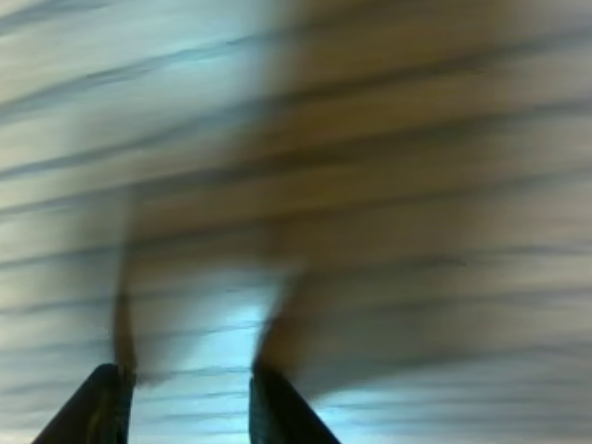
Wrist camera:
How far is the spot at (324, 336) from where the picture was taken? 93 millimetres
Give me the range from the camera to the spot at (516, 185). 82 millimetres
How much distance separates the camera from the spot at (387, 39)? 73 millimetres
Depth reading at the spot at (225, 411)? 101 millimetres
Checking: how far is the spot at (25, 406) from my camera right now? 102 millimetres
